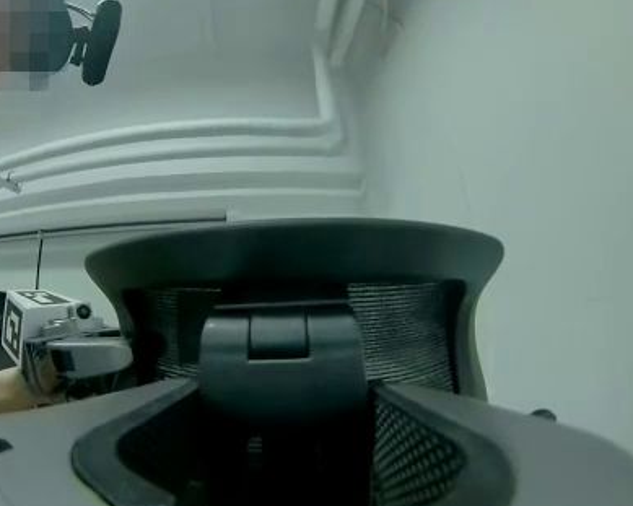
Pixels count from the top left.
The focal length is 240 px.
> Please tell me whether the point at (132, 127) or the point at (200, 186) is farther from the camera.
the point at (200, 186)
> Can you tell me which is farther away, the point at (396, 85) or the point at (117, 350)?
the point at (396, 85)
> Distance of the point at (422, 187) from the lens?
1.27 metres
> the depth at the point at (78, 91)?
1.42 metres
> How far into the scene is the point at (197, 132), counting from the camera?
1.09 metres
